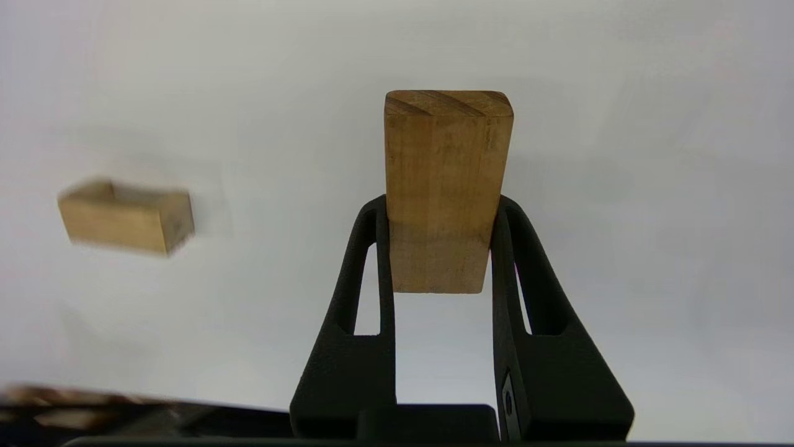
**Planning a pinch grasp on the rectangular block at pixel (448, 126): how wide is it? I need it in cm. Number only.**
3.5

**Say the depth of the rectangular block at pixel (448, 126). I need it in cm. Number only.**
11.0

